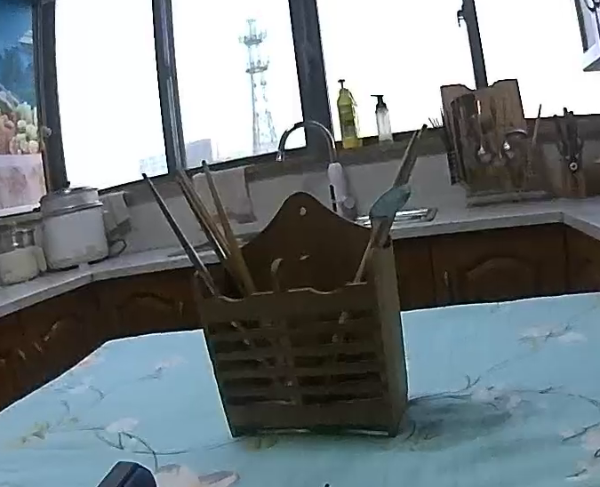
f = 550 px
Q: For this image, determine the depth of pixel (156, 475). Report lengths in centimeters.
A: 37.6 cm
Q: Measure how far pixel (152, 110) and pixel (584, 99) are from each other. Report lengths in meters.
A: 1.809 m
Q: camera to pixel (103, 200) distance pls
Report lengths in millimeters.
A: 2220 mm
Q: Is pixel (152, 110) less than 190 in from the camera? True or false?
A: True
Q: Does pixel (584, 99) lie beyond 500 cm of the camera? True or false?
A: False
